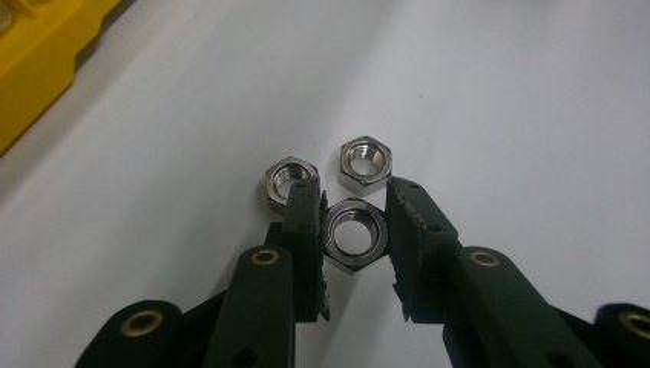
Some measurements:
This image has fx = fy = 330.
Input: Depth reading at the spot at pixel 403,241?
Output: 8.6 cm
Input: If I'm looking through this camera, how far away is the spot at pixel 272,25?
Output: 17.6 cm
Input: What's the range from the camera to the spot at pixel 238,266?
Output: 6.8 cm
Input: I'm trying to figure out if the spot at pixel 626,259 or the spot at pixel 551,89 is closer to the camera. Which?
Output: the spot at pixel 626,259
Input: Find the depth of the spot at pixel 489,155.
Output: 14.7 cm
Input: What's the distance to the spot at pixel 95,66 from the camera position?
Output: 16.0 cm
